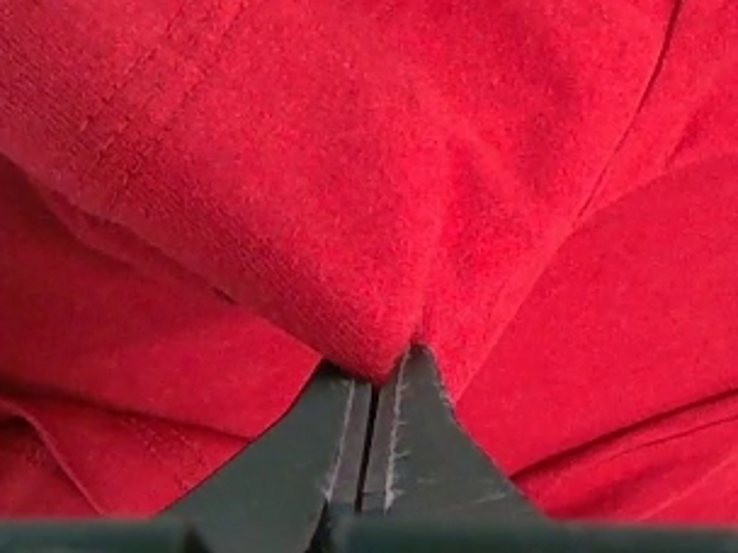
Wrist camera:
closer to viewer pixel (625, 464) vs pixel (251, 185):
Pixel (251, 185).
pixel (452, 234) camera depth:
17 centimetres.
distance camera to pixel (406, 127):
17 centimetres.
